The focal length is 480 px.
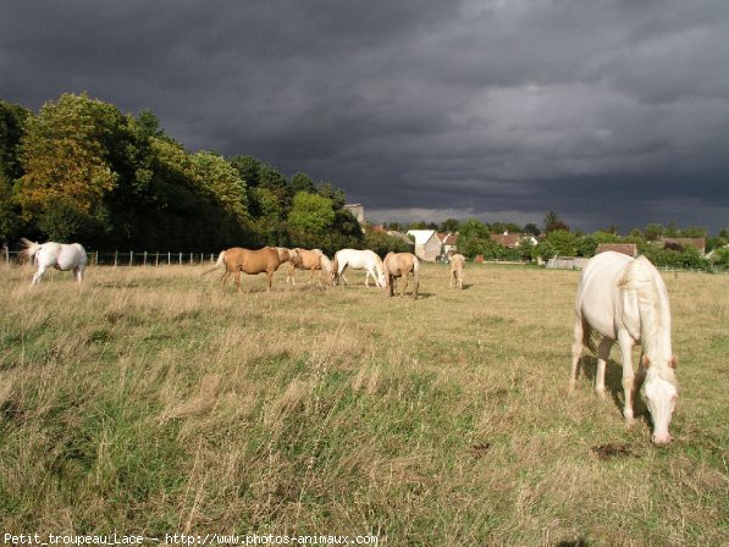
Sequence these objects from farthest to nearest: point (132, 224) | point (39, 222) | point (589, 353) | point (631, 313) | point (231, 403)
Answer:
point (132, 224) → point (39, 222) → point (589, 353) → point (631, 313) → point (231, 403)

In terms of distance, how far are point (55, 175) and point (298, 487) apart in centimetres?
3453

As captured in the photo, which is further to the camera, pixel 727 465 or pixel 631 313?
pixel 631 313

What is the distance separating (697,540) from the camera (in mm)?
3194

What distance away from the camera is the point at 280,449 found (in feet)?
11.7

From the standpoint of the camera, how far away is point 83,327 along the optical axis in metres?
8.12

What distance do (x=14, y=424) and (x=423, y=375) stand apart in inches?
162

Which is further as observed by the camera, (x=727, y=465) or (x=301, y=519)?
(x=727, y=465)

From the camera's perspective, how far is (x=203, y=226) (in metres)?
45.9

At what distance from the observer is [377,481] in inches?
136

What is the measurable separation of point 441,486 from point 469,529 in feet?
1.53

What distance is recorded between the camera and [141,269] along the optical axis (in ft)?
74.6

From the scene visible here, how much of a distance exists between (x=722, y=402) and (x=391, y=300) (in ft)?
36.8

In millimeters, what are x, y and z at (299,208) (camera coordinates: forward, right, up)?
(77627, -10448, 10537)

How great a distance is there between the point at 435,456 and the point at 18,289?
1092 cm

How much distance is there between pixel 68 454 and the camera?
134 inches

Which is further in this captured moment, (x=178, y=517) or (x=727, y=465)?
(x=727, y=465)

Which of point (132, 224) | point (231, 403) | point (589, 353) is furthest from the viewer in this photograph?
point (132, 224)

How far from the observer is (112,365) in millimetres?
5958

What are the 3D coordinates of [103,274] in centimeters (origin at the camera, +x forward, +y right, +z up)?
(1940, -1054, -3)

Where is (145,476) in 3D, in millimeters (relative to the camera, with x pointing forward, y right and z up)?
(3250, -1476, -1373)

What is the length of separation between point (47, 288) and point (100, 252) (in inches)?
947

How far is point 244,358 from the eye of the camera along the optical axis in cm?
612
